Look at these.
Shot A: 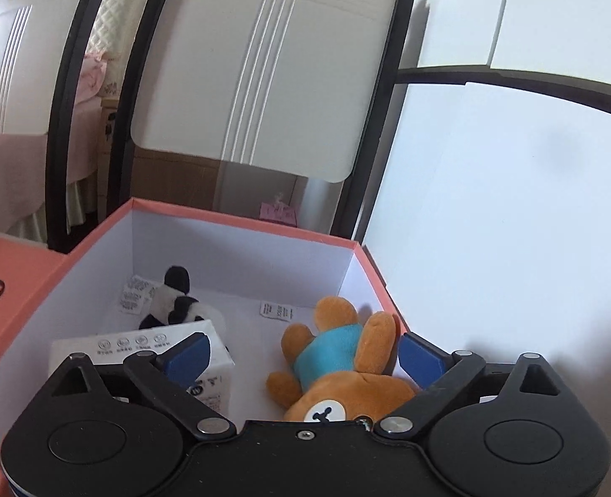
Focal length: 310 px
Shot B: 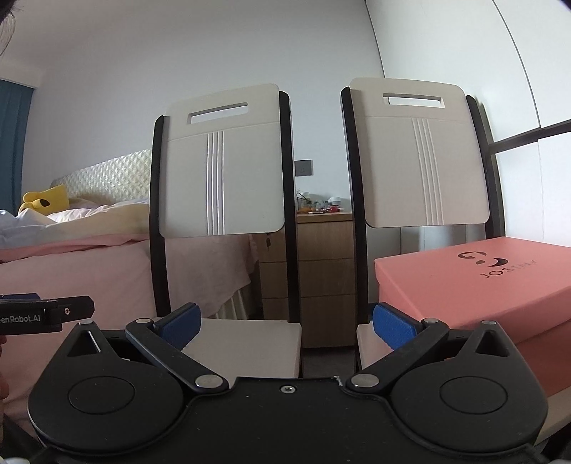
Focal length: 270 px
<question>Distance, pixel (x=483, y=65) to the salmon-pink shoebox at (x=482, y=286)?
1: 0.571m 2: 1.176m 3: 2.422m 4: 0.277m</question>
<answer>1</answer>
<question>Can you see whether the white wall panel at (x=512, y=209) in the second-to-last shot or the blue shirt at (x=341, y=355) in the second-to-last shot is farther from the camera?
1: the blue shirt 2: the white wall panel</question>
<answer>1</answer>
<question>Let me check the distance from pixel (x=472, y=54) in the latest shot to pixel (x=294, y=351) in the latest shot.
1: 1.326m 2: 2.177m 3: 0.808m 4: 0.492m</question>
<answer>3</answer>
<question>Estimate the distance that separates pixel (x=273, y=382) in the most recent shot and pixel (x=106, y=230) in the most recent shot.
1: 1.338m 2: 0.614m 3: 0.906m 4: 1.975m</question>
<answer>2</answer>
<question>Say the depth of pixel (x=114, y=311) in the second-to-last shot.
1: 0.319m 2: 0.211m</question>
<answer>1</answer>
